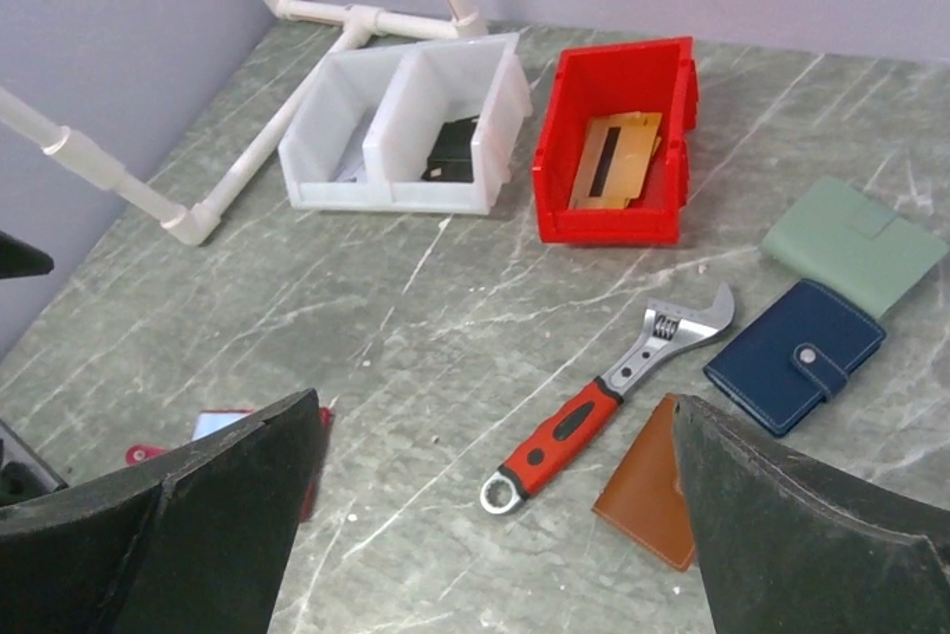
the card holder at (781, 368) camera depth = 0.42 m
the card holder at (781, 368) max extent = 0.11 m
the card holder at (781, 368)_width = 0.08 m
